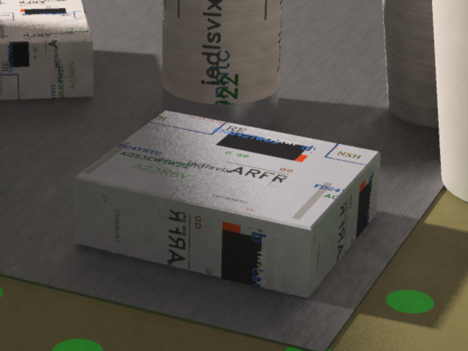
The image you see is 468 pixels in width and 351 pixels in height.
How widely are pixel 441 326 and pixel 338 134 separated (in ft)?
0.549

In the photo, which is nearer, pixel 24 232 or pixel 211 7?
pixel 24 232

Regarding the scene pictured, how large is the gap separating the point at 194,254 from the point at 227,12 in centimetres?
13.8

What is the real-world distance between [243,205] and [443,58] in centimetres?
11.3

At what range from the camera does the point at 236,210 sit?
49.6 cm

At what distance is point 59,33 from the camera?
0.662 meters

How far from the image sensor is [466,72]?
0.546 meters

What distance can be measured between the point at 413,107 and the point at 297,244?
0.175 metres

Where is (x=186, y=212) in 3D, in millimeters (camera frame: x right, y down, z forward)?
(-17, 13, 504)

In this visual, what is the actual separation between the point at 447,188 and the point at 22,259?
179 mm

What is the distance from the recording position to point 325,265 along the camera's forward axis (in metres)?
0.509

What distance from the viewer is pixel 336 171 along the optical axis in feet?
1.736

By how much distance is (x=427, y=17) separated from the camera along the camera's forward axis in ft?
2.033

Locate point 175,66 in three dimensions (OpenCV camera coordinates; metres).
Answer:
(-0.026, -0.048, 0.626)

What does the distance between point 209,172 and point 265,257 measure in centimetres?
4.5

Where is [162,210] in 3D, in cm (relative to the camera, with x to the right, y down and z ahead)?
(-2.6, 1.3, 50.8)

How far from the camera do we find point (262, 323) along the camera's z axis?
481mm

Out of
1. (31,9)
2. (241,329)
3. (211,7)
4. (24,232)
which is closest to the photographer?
(241,329)

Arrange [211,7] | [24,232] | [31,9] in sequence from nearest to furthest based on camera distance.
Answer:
[24,232] → [211,7] → [31,9]

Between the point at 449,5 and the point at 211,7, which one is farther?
the point at 211,7

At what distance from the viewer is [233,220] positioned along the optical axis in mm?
497

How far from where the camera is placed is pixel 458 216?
0.564 m
